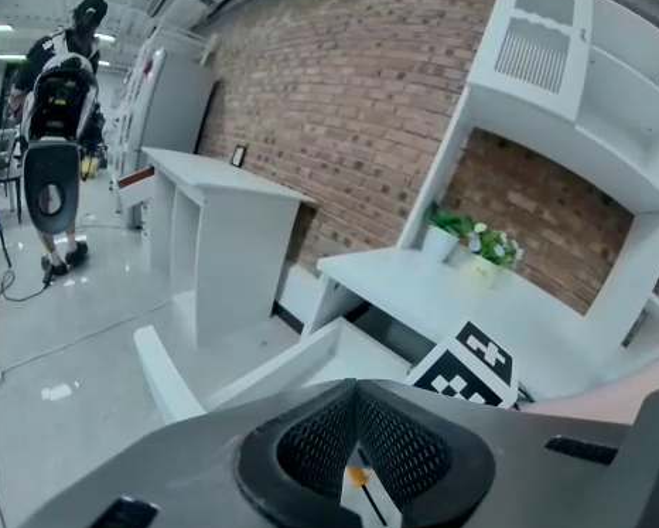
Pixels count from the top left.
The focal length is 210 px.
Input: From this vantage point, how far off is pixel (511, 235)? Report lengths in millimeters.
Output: Depth: 636 mm.
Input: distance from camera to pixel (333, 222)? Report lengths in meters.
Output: The camera is 1.063 m from pixel (333, 222).
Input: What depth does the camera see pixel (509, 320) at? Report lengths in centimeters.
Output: Roughly 38.8 cm from the viewpoint.
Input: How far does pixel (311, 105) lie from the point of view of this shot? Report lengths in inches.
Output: 41.2 in, roughly.
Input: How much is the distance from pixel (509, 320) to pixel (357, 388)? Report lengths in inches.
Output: ~19.8 in
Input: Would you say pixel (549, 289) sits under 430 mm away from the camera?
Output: nope
